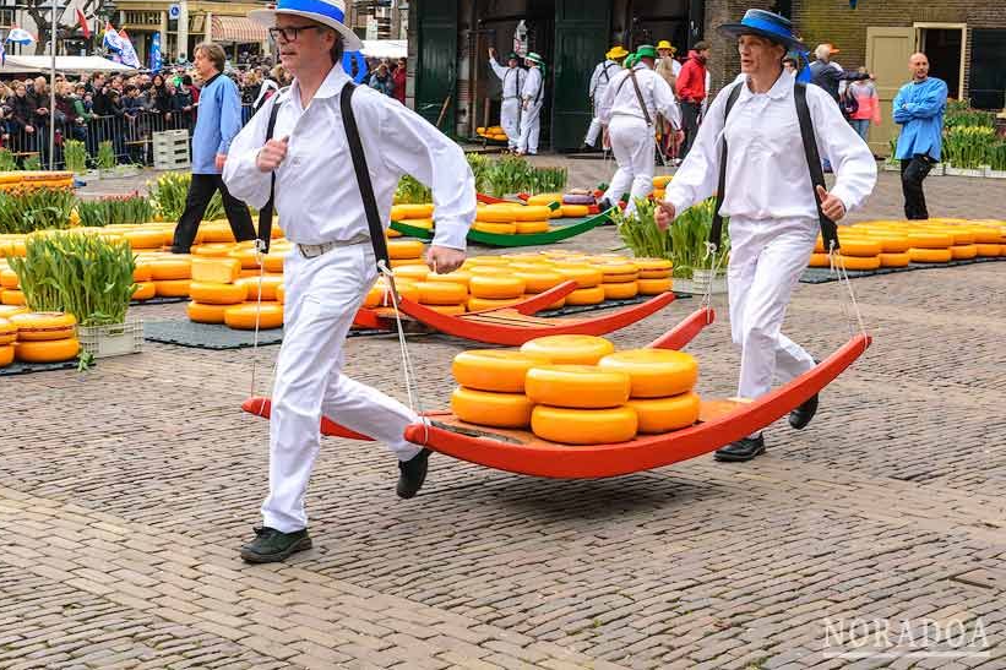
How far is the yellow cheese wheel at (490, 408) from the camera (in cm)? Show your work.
Endpoints: (449, 405), (531, 413)
Physical size ≈ 33.9 cm
Size in the image = √((531 - 449)² + (413 - 405)²) = 82 px
Focal length ≈ 1810 px
Distance = focal length · physical size / size in the image = 1810 · 33.9 / 82 = 748.3 cm
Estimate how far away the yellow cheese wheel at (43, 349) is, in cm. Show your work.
Endpoints: (15, 353), (79, 349)
Physical size ≈ 38.4 cm
Size in the image = √((79 - 15)² + (353 - 349)²) = 64 px
Distance = focal length · physical size / size in the image = 1810 · 38.4 / 64 = 1086.0 cm
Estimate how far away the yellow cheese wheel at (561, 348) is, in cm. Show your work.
Endpoints: (519, 348), (614, 348)
Physical size ≈ 40.6 cm
Size in the image = 614 - 519 = 95 px
Distance = focal length · physical size / size in the image = 1810 · 40.6 / 95 = 773.5 cm
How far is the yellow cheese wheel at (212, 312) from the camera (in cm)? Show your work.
Endpoints: (186, 315), (234, 305)
Physical size ≈ 34.2 cm
Size in the image = √((234 - 186)² + (315 - 305)²) = 49 px
Distance = focal length · physical size / size in the image = 1810 · 34.2 / 49 = 1263.3 cm
